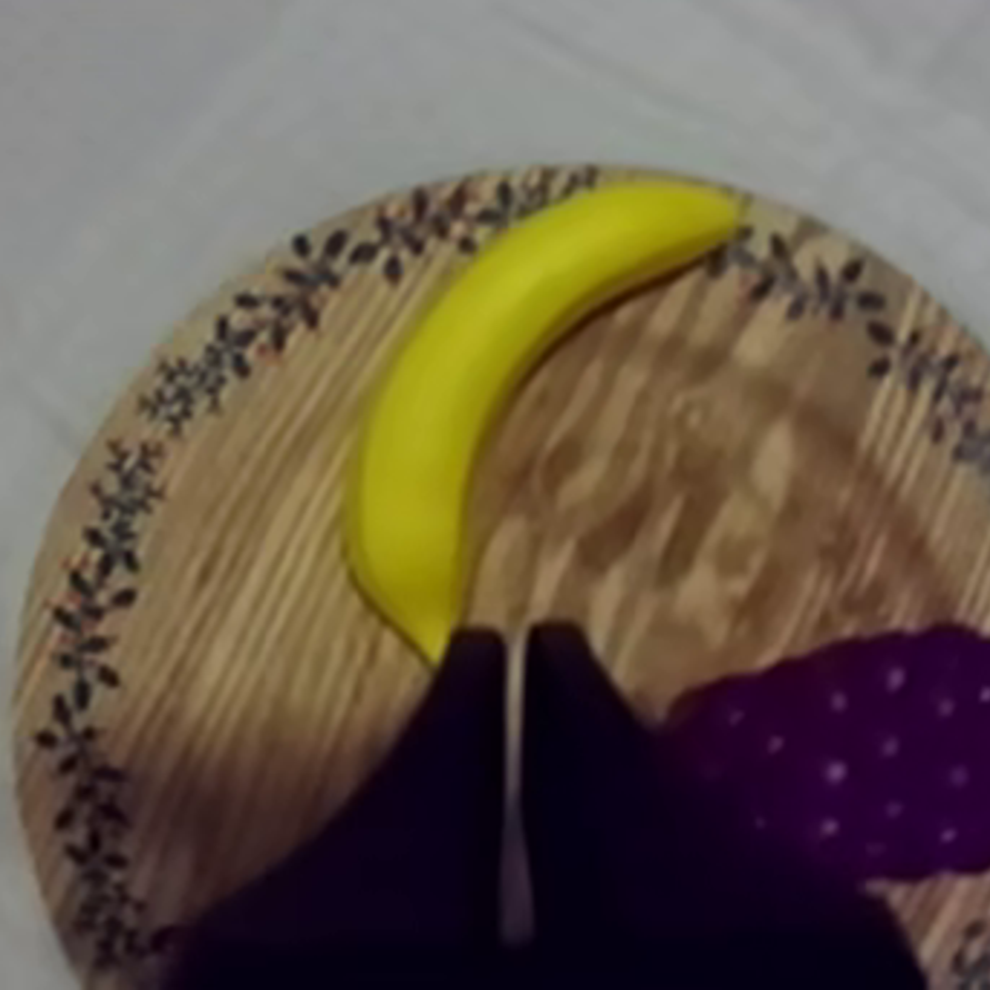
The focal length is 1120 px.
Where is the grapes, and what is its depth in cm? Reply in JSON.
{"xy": [887, 760], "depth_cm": 25.6}
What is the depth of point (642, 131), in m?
0.36
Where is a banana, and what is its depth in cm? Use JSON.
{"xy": [480, 382], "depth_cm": 30.0}
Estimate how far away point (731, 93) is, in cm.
35.9
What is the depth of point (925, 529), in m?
0.31
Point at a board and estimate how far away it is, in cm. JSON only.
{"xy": [177, 659], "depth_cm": 31.2}
